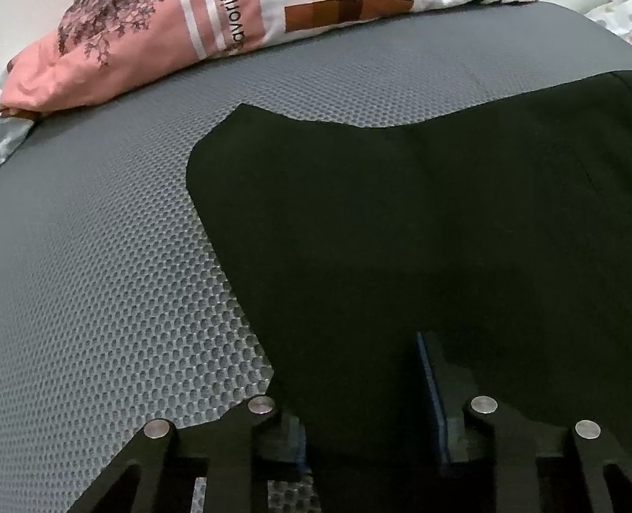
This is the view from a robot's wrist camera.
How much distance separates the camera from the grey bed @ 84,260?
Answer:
20cm
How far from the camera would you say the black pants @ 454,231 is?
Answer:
14cm
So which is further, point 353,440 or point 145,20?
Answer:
point 145,20
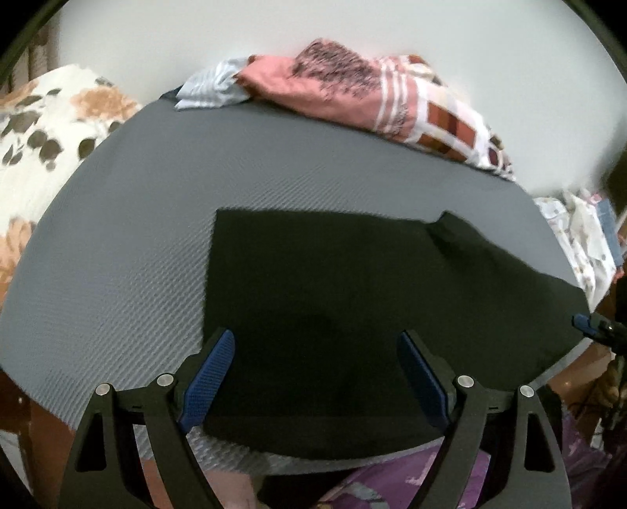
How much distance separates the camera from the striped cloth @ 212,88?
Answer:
34cm
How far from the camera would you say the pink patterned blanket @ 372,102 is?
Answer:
35cm
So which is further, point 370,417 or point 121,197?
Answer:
point 121,197
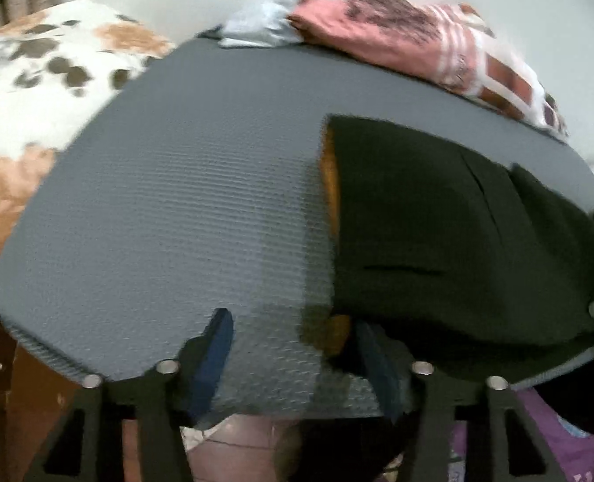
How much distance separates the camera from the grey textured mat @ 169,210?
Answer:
19cm
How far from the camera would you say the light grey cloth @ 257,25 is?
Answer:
37cm
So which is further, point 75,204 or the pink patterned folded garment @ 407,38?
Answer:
the pink patterned folded garment @ 407,38
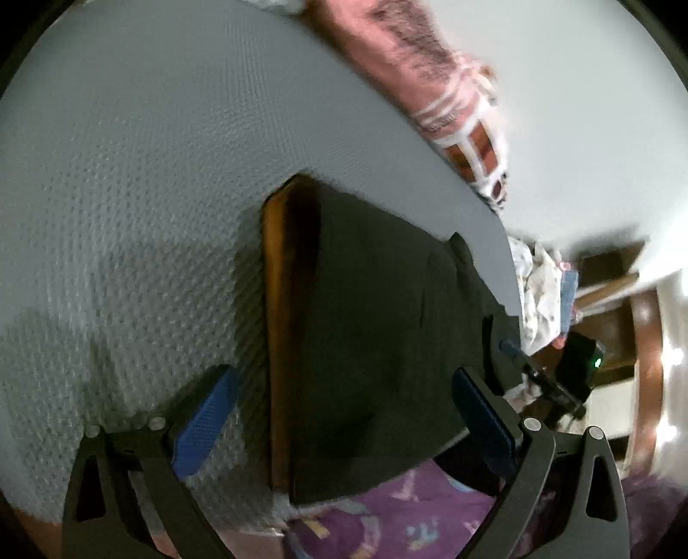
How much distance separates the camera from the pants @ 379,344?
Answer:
14cm
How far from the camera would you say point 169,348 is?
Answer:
10cm
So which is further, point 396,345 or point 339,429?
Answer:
point 396,345
